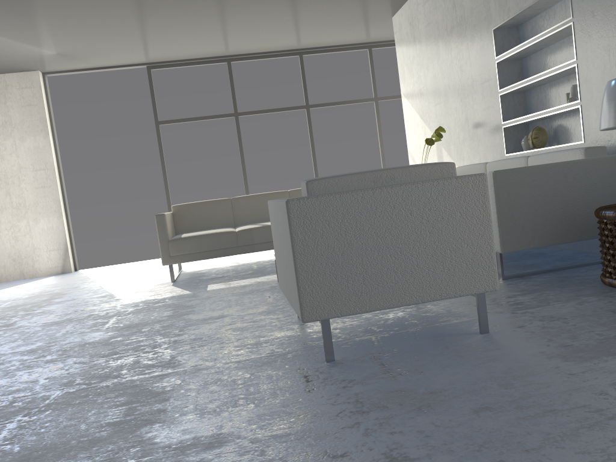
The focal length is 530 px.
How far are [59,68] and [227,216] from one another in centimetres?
322

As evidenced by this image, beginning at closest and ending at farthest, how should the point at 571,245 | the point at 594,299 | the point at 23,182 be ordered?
the point at 594,299 → the point at 571,245 → the point at 23,182

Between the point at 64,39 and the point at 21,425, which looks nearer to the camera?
the point at 21,425

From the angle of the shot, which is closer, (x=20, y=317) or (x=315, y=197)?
(x=315, y=197)

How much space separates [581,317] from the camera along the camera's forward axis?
2.03 m

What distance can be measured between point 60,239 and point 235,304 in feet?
14.3

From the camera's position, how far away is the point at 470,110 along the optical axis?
15.4 feet

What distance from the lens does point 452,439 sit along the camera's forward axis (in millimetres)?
1233

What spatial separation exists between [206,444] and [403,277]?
0.90m

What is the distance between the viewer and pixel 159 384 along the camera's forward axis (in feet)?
6.25

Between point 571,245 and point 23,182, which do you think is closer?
point 571,245

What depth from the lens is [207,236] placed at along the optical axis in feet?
14.9

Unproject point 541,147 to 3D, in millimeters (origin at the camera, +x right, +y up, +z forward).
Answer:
(1721, 618, 3927)

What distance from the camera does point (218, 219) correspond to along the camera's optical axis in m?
5.15

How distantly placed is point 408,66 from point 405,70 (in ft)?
0.37

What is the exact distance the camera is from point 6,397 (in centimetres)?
199

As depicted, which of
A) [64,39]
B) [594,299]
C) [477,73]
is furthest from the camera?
[64,39]

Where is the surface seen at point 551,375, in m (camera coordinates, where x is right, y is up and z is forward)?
(0.69, -0.41, 1.52)

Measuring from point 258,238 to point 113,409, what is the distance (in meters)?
2.95

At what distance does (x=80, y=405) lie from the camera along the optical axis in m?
1.79

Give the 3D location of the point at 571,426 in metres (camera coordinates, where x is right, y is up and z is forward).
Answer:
(0.60, -0.45, 1.22)

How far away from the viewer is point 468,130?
4.78 m

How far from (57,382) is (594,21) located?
3.33 metres
